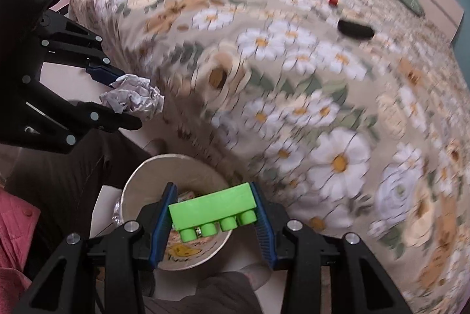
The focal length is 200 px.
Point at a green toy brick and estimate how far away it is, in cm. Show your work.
Position in the image: (229, 205)
Edges: (173, 225), (255, 201)
Apparent size = sqrt((255 - 173)**2 + (225 - 201)**2) = 85 px
Real size ~ 4.2 cm
Depth = focal length * real size / apparent size = 200 * 4.2 / 85 = 9.9 cm
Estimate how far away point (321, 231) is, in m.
0.197
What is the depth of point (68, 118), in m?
0.113
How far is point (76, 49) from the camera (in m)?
0.130
